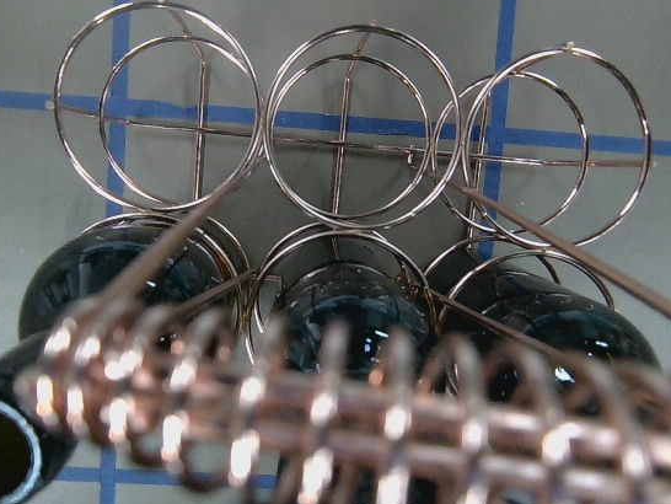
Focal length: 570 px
Relative to the camera, the spot at (x=3, y=252) sits at a depth of 35 cm.
From the spot at (x=304, y=294) to the spot at (x=3, y=252) it is 24 cm.
From the lens, the spot at (x=395, y=256) is about 35 cm away.
Measured from the camera, the spot at (x=525, y=277) is 27 cm away.
The actual distance between the spot at (x=525, y=277) and the spot at (x=364, y=185) is close to 13 cm.
